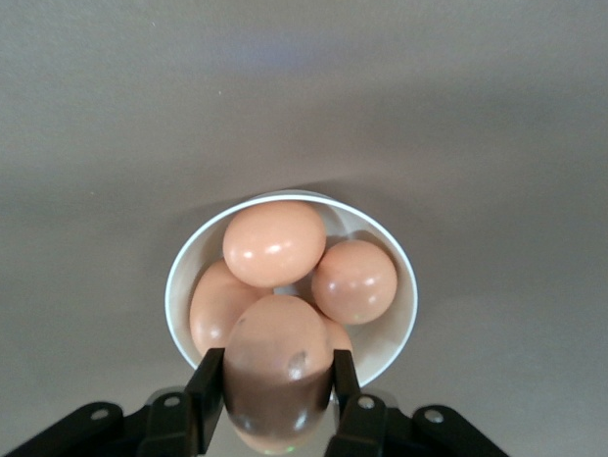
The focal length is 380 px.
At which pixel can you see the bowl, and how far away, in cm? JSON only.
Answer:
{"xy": [397, 338], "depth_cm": 19.0}

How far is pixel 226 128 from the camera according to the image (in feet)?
0.62

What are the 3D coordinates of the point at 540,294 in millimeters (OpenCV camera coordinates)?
(148, 41, 233)

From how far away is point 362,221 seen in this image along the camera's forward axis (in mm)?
183

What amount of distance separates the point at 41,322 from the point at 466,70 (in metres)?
0.28

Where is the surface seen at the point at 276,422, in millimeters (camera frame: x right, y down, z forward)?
(-10, 67, 131)

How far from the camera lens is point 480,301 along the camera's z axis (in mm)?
234

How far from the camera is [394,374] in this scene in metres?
0.25

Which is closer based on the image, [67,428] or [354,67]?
[67,428]

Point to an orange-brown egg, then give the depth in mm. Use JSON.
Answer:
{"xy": [276, 368], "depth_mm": 134}

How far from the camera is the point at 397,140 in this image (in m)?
0.19

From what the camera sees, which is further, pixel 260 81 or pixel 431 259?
pixel 431 259

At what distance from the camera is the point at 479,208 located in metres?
0.21

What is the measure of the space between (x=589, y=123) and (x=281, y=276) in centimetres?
17.7

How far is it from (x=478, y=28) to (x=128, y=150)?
179mm

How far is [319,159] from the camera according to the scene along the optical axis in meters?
0.20

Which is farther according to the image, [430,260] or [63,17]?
[430,260]

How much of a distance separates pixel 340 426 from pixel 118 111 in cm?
17.0

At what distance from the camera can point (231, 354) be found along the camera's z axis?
0.14 metres
